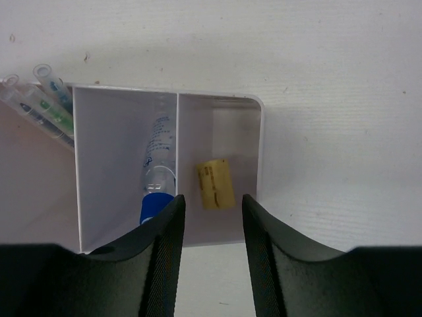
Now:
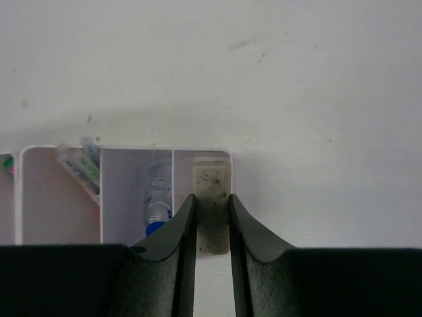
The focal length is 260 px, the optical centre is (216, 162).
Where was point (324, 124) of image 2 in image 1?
[398, 68]
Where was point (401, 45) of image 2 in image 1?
out of view
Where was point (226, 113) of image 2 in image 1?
[258, 51]
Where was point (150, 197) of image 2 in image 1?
[150, 158]
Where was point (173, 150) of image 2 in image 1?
[179, 93]
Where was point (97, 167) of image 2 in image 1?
[70, 113]
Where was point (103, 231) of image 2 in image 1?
[82, 202]
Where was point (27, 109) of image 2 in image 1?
[14, 45]
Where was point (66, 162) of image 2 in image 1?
[20, 104]
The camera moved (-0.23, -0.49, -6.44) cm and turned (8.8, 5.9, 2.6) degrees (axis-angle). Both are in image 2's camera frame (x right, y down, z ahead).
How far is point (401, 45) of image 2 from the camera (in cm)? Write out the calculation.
In image 1: out of view, so can't triangulate
Depth by eye ≈ 28.1 cm
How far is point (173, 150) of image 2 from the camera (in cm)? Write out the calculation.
In image 1: (179, 93)
Lens distortion: small
Without the rotation = (179, 93) rotated by (-8.8, -5.9, -2.6) degrees = (150, 136)
Shift in x = 150 - 173 = -23 px
Pixels from centre = 150 - 216 = -66 px
Depth = (focal length * move right - pixels from centre * move ahead) / shift = (260 * (-0.23) - (-66) * (-6.44)) / (-23) = (-59.8 - 425.04) / (-23) = -484.84 / (-23) = 21.1 cm
